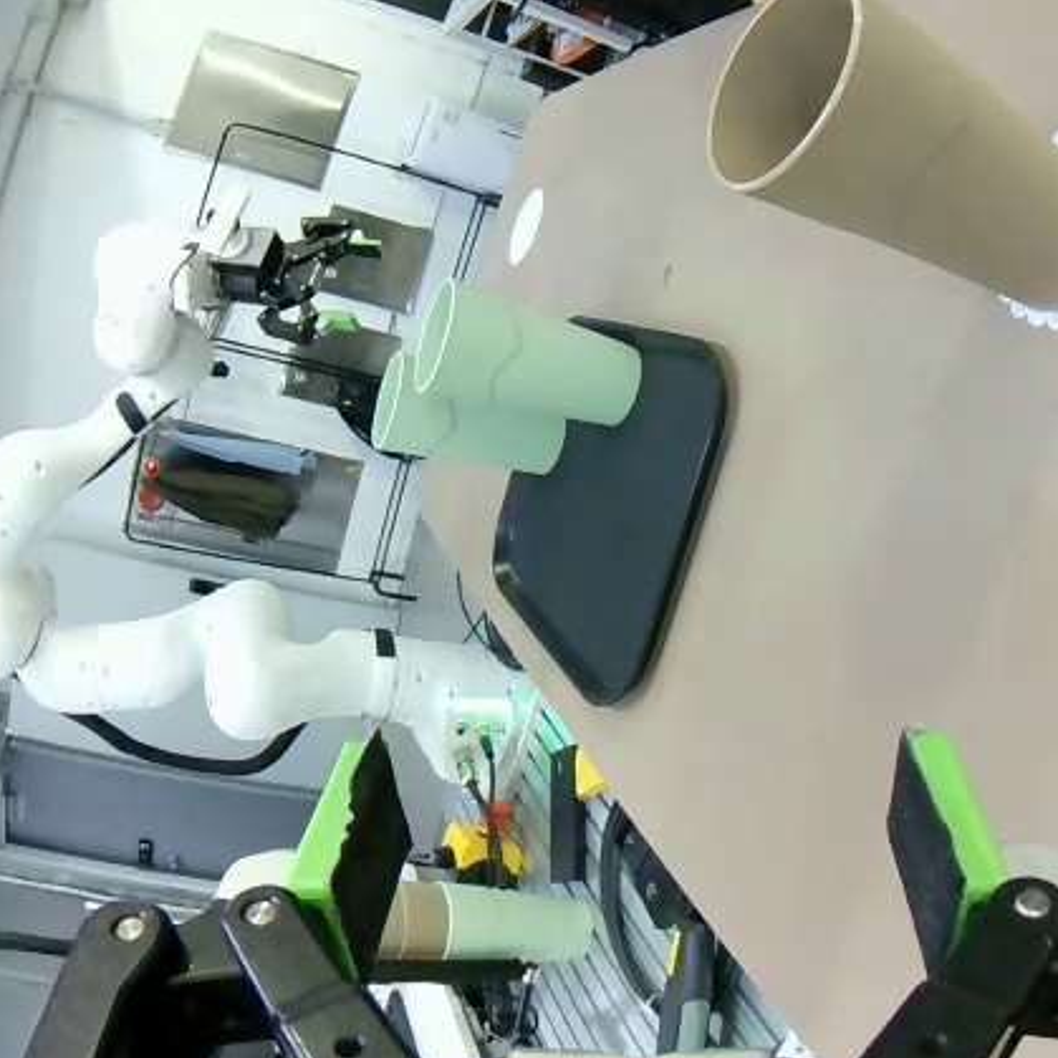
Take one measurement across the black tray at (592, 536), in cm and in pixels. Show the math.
True span ≈ 26.3 cm
Edges: (555, 657), (657, 332)
Span in the image = √((657 − 555)² + (657 − 332)²) = 341 px
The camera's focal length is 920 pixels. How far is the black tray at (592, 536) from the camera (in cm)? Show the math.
Depth = focal length × true span / span in the image = 920 × 26.3 / 341 = 71.0 cm
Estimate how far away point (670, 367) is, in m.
0.652
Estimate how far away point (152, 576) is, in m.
4.011
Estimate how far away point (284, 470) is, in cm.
413.5
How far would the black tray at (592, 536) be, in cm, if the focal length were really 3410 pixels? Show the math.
Depth = focal length × true span / span in the image = 3410 × 26.3 / 341 = 263.0 cm
